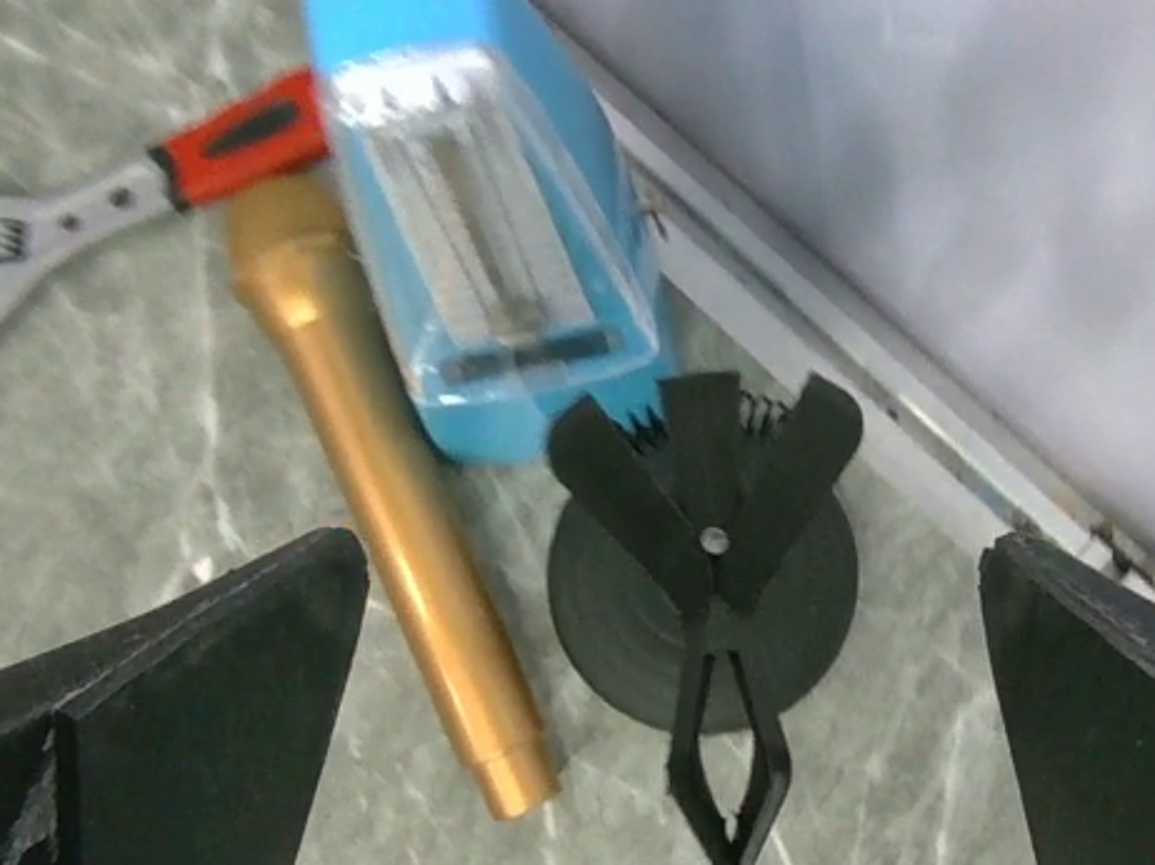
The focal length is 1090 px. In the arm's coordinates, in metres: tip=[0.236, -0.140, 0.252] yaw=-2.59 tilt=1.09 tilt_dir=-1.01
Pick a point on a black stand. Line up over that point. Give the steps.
Black stand: at (708, 571)
Where the gripper would land: (679, 564)
Offset right in the image: about 0.005 m
Offset up in the image: about -0.001 m
Image right, in the arm's axes = (cos(yaw), sin(yaw)) = (cos(-2.59), sin(-2.59)) = (-0.852, -0.524)
Image up, in the arm's axes = (-sin(yaw), cos(yaw)) = (0.524, -0.852)
Move = offset right * image right + offset up * image up = 0.005 * (-0.852, -0.524) + (-0.001) * (0.524, -0.852) = (-0.005, -0.002) m
New position = tip + move = (0.236, -0.140) + (-0.005, -0.002) = (0.231, -0.142) m
Distance to move = sqrt((-0.005)^2 + (-0.002)^2) = 0.005 m
Lined up before the move (within 0.02 m)? 0.005 < 0.02, so yes
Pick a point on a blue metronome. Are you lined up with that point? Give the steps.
Blue metronome: at (483, 236)
Where the gripper would land: (679, 564)
Offset right in the image: about -0.055 m
Offset up in the image: about 0.089 m
Image right, in the arm's axes = (cos(yaw), sin(yaw)) = (cos(-2.59), sin(-2.59)) = (-0.852, -0.524)
Image up, in the arm's axes = (-sin(yaw), cos(yaw)) = (0.524, -0.852)
Move = offset right * image right + offset up * image up = -0.055 * (-0.852, -0.524) + 0.089 * (0.524, -0.852) = (0.093, -0.047) m
New position = tip + move = (0.236, -0.140) + (0.093, -0.047) = (0.329, -0.187) m
Distance to move = sqrt(0.093^2 + (-0.047)^2) = 0.104 m
Lined up (within 0.02 m)? 0.104 >= 0.02, so no
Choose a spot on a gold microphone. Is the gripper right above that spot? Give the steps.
Gold microphone: at (383, 483)
Where the gripper would land: (679, 564)
Offset right in the image: about -0.110 m
Offset up in the image: about 0.042 m
Image right, in the arm's axes = (cos(yaw), sin(yaw)) = (cos(-2.59), sin(-2.59)) = (-0.852, -0.524)
Image up, in the arm's axes = (-sin(yaw), cos(yaw)) = (0.524, -0.852)
Move = offset right * image right + offset up * image up = -0.110 * (-0.852, -0.524) + 0.042 * (0.524, -0.852) = (0.116, 0.022) m
New position = tip + move = (0.236, -0.140) + (0.116, 0.022) = (0.352, -0.118) m
Distance to move = sqrt(0.116^2 + 0.022^2) = 0.118 m
Lined up (within 0.02 m)? 0.118 >= 0.02, so no
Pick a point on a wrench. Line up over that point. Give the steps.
Wrench: at (83, 221)
Where the gripper would land: (679, 564)
Offset right in the image: about -0.237 m
Offset up in the image: about 0.145 m
Image right, in the arm's axes = (cos(yaw), sin(yaw)) = (cos(-2.59), sin(-2.59)) = (-0.852, -0.524)
Image up, in the arm's axes = (-sin(yaw), cos(yaw)) = (0.524, -0.852)
Move = offset right * image right + offset up * image up = -0.237 * (-0.852, -0.524) + 0.145 * (0.524, -0.852) = (0.278, 0.001) m
New position = tip + move = (0.236, -0.140) + (0.278, 0.001) = (0.514, -0.139) m
Distance to move = sqrt(0.278^2 + 0.001^2) = 0.278 m
Lined up before the move (within 0.02 m)? 0.278 >= 0.02, so no
